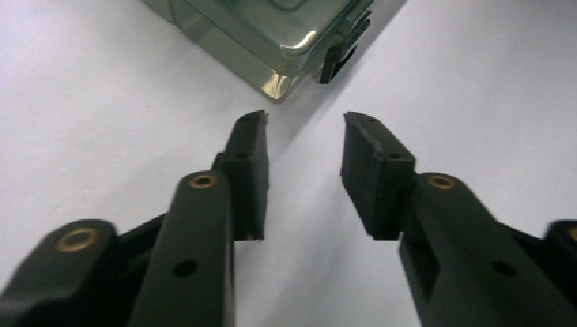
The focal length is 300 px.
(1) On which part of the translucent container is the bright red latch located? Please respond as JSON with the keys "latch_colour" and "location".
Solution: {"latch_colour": "black, not red", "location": "on the side of the container"}
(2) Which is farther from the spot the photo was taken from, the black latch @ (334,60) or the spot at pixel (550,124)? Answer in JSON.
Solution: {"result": "spot at pixel (550,124)"}
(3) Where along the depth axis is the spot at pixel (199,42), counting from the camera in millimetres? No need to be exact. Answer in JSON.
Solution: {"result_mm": 143}
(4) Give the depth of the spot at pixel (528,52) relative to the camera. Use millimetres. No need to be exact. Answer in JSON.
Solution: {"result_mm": 182}
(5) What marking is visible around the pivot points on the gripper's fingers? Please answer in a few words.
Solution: Brass-coloured rings
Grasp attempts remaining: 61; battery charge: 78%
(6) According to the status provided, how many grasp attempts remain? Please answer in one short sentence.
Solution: There are 61 grasp attempts remaining.
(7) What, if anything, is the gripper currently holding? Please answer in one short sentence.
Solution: The gripper is not holding anything.
